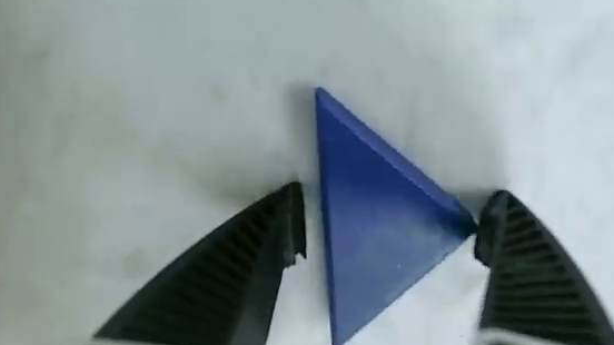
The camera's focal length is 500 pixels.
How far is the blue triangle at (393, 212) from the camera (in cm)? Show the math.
Actual span ~ 3.2 cm
Endpoints: (323, 218), (463, 207)
Span in the image = sqrt((463 - 323)**2 + (218 - 207)**2) = 140 px
Depth = focal length * actual span / span in the image = 500 * 3.2 / 140 = 11.4 cm
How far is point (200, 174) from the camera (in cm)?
11.5
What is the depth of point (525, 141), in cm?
11.1
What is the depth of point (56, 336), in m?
0.13
